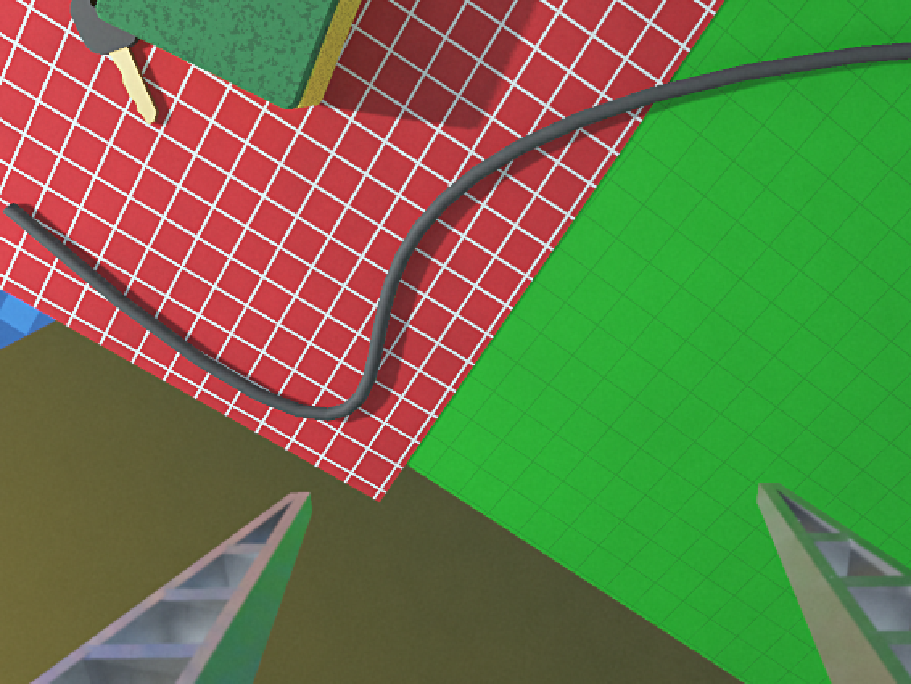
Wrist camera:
from the fingertips, is the key seen at (x=115, y=47) under 0.6 m away
=> Yes.
How far ahead along the tool axis is the spot at (x=131, y=298) from the TCP? Answer in m. No need to be exact. Digits only.
=> 0.16
How far ahead along the tool axis is the spot at (x=507, y=234) from the TCP? Answer in m. No need to be exact. Digits only.
=> 0.16
left or right to line up w/ the spot at (x=131, y=298)?
=> left
gripper cam: up or down to line up with the spot at (x=507, y=234)?
=> up
